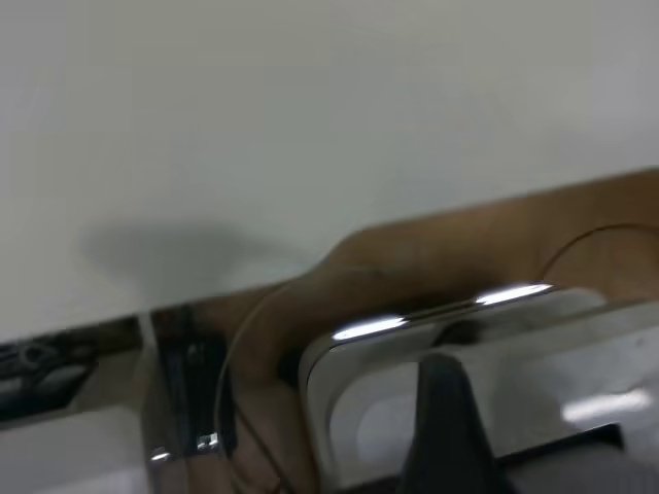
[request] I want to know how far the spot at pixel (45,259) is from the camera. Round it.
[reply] Around 0.42 m.
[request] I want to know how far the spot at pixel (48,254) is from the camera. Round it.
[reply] Around 0.42 m.
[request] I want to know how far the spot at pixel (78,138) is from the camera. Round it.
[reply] Around 0.42 m.
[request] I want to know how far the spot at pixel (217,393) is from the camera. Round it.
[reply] Around 1.41 m.
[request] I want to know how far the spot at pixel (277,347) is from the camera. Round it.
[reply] Around 1.44 m.
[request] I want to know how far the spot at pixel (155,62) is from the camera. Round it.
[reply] Around 0.43 m.
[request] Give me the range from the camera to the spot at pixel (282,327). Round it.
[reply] Close to 1.43 m.
